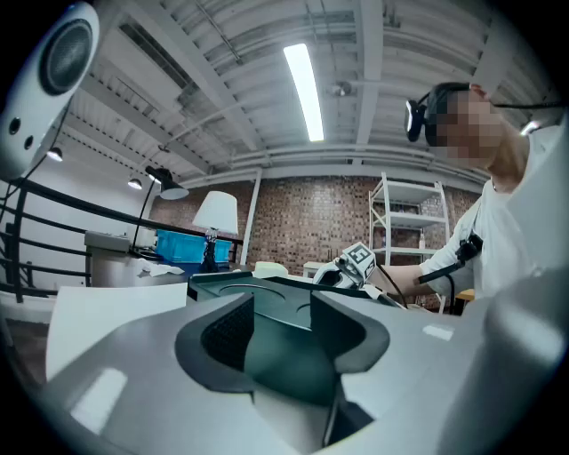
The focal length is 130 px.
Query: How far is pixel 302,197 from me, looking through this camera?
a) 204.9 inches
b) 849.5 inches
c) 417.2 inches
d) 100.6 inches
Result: d)
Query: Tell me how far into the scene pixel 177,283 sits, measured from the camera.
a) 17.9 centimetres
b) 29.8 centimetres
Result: b)
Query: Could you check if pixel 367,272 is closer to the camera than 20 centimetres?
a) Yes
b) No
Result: b)
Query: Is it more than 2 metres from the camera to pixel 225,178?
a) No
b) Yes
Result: b)
